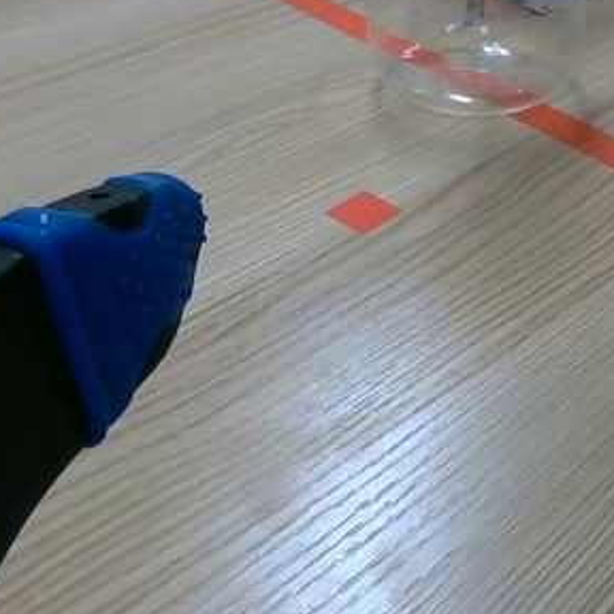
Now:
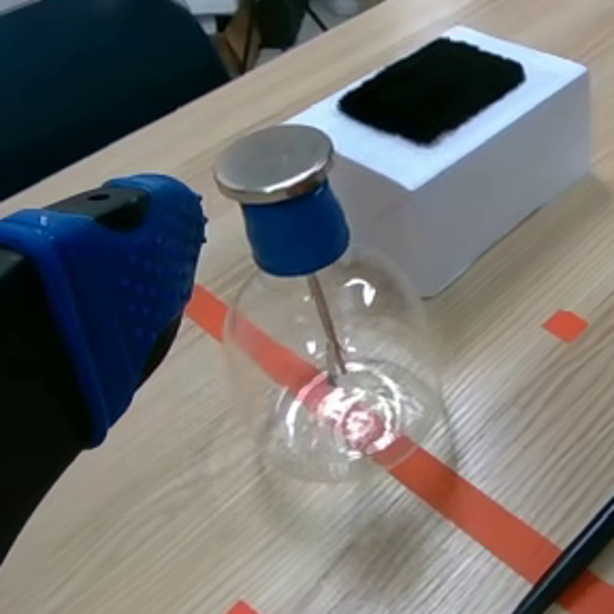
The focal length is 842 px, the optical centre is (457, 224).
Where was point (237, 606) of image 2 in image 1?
[361, 195]
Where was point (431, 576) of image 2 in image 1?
[576, 191]
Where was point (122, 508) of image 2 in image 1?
[227, 119]
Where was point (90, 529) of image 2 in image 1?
[192, 131]
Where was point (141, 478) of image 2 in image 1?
[246, 102]
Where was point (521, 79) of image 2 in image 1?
out of view
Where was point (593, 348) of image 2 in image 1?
out of view
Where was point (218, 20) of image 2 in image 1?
out of view
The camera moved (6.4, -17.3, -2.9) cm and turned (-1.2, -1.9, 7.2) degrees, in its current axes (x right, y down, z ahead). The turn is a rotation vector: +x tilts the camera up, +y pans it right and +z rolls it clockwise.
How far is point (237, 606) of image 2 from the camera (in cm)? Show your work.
Same point in image 1: (361, 195)
Lens distortion: small
Corrected for the turn = (361, 195) rotated by (1.2, 1.9, -7.2) degrees = (385, 188)
Shift in y = 188 - 606 = -418 px
Pixels from centre = 188 - 224 = -36 px
Depth = (focal length × move down - pixels from centre × move ahead) / shift = (842 × (-17.3) - (-36) × (-2.9)) / (-418) = (-14566.6 - 104.4) / (-418) = -14671 / (-418) = 35.1 cm
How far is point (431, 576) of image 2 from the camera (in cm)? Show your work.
Same point in image 1: (576, 191)
Lens distortion: small
Corrected for the turn = (576, 191) rotated by (1.2, 1.9, -7.2) degrees = (598, 157)
Shift in y = 157 - 576 = -419 px
Pixels from centre = 157 - 224 = -67 px
Depth = (focal length × move down - pixels from centre × move ahead) / shift = (842 × (-17.3) - (-67) × (-2.9)) / (-419) = (-14566.6 - 194.3) / (-419) = -14760.9 / (-419) = 35.2 cm
